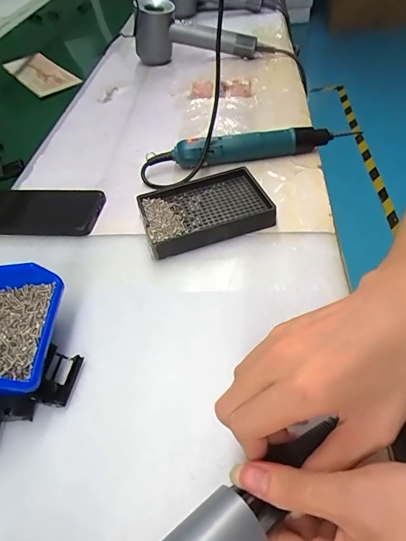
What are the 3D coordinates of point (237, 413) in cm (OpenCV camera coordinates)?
(1.9, 7.9, 20.4)

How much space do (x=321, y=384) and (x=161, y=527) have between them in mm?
148

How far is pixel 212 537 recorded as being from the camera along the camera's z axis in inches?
7.38

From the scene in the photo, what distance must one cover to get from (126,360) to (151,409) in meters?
0.051

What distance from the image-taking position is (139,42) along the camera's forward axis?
2.545 feet

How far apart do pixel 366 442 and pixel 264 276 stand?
7.47 inches

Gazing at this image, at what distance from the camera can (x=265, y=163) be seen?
1.621 feet

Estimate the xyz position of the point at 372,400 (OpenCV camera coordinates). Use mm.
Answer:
(85, 65, 184)

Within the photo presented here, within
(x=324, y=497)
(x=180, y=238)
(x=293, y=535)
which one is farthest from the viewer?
(x=180, y=238)

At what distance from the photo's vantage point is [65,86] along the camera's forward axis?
2.643 feet

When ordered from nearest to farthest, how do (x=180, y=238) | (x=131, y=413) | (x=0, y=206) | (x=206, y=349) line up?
1. (x=131, y=413)
2. (x=206, y=349)
3. (x=180, y=238)
4. (x=0, y=206)

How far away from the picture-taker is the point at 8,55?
158.6 cm

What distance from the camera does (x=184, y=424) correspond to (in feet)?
0.908

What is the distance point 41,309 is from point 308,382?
0.231m

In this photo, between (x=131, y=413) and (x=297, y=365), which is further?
(x=131, y=413)

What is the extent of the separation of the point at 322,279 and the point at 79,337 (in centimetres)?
23.3

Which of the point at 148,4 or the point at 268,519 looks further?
the point at 148,4

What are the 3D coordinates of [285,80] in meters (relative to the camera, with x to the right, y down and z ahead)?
(0.153, -0.354, 0.686)

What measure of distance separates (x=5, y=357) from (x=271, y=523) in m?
0.219

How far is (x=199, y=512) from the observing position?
20.2 cm

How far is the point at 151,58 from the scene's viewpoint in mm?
797

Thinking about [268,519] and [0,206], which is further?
[0,206]

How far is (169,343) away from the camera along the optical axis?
0.327m
